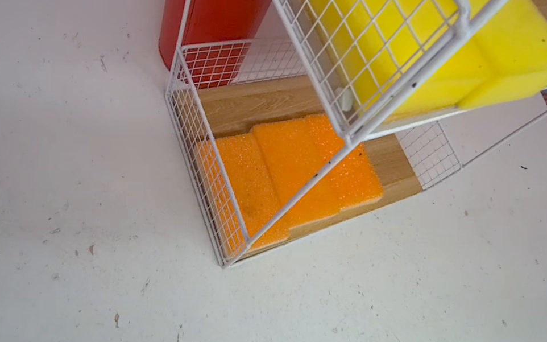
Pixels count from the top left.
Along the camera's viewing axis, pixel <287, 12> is 211 millimetres out.
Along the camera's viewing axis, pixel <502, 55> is 200 millimetres out.
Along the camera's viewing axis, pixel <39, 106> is 378 millimetres out.
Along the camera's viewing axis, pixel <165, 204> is 391 millimetres out.
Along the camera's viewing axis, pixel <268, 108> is 474 millimetres out.
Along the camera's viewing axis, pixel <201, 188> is 402 millimetres out.
